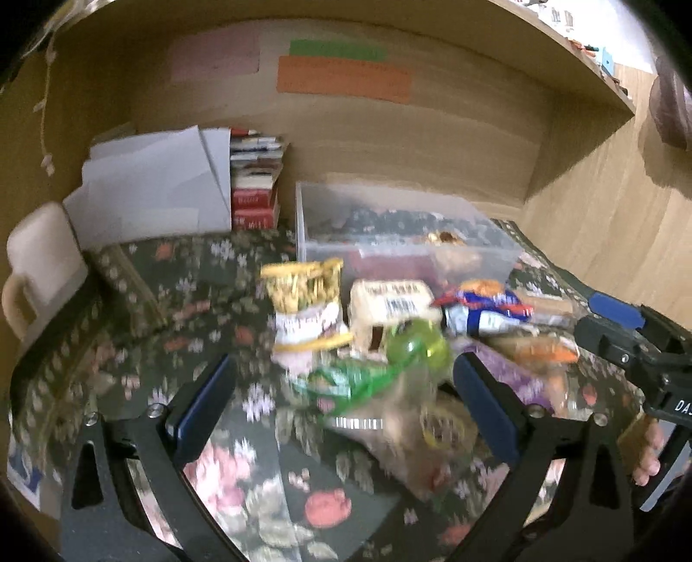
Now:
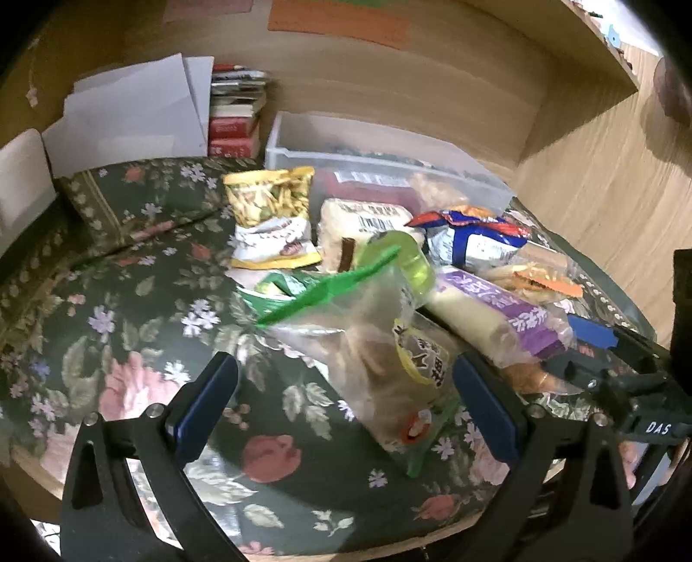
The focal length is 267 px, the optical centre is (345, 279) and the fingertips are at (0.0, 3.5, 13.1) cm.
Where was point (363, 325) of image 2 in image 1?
[396, 412]
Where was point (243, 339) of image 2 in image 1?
[298, 421]
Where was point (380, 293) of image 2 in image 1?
[408, 383]
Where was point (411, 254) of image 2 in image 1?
[433, 343]
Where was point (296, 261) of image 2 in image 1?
[331, 341]
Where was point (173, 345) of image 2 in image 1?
[237, 426]
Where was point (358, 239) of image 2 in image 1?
[386, 325]
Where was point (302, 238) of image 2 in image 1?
[336, 322]
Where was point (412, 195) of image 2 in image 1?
[428, 263]
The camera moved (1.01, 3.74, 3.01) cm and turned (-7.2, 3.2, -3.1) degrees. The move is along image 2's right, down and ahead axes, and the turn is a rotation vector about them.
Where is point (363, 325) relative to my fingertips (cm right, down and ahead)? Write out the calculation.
In image 1: (396, 412)
Lens distortion: too large to triangulate
Depth: about 10.2 cm
Right of the camera = (x - centre x) * depth / focal length = (363 - 345) * 10.2 / 267 = 0.7 cm
Down from the camera = (y - centre y) * depth / focal length = (325 - 279) * 10.2 / 267 = 1.8 cm
From the fingertips = (right, down, depth) - fingertips = (0.7, 1.8, 10.2) - (0.0, 3.5, 13.1) = (0.7, -1.7, -2.9) cm
Between the fingers? no
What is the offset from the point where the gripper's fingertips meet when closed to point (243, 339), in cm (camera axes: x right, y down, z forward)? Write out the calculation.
In image 1: (298, 421)
Lens distortion: too large to triangulate
Depth: about 13.2 cm
Right of the camera: about -5.4 cm
Down from the camera: about 3.2 cm
From the fingertips = (right, down, depth) - fingertips = (-5.4, 3.2, 13.2) - (0.0, 3.5, 13.1) = (-5.4, -0.3, 0.1) cm
Between the fingers? no
